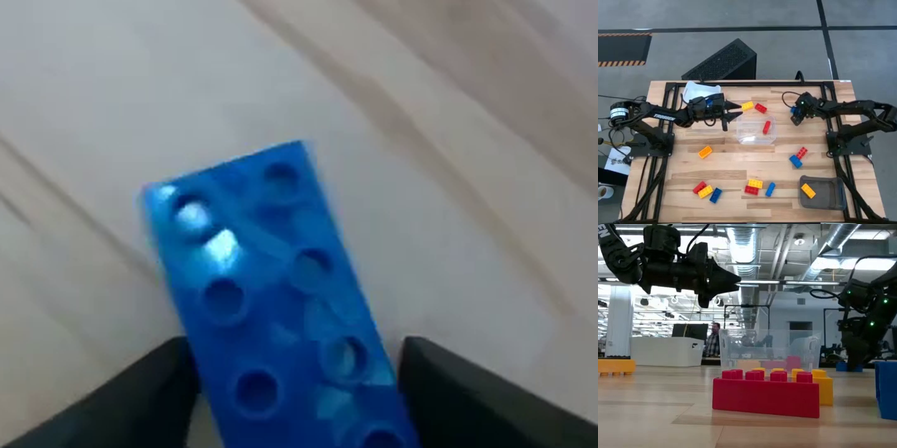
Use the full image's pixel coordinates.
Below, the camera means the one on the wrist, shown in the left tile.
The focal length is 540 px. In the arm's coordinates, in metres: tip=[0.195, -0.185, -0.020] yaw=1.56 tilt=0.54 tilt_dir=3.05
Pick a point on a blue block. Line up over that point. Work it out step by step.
Blue block: pixel (278, 342)
Spot straight below the gripper: (296, 363)
Error right in the picture ≈ -0.006 m
Error up in the picture ≈ 0.003 m
Picture right, in the arm's axes = (cos(yaw), sin(yaw)) = (cos(1.56), sin(1.56)) = (0.011, 1.000)
Picture up, in the arm's axes = (-sin(yaw), cos(yaw)) = (-1.000, 0.011)
Move = error right × picture right + error up × picture up = -0.006 × (0.011, 1.000) + 0.003 × (-1.000, 0.011) = (-0.003, -0.006) m
New position = tip + move = (0.195, -0.185) + (-0.003, -0.006) = (0.192, -0.191) m
Distance to move = √((-0.003)² + (-0.006)²) = 0.007 m
Lined up to begin with (within 0.02 m)? 0.007 < 0.02, so yes
